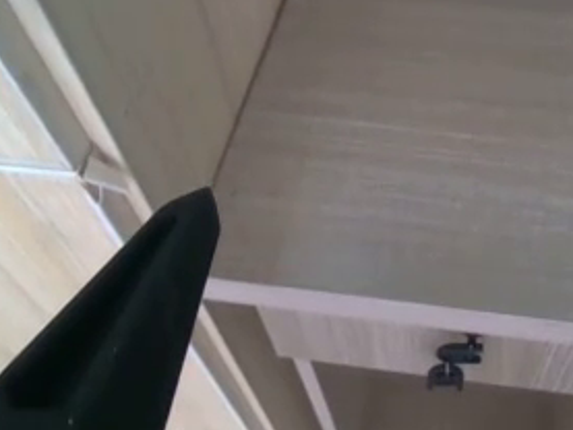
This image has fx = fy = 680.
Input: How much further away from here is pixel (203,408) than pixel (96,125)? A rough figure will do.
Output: 0.26 metres
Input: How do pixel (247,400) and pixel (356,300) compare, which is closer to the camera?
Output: pixel (356,300)
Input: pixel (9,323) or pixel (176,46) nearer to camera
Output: pixel (176,46)
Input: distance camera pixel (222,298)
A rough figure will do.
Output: 0.42 metres
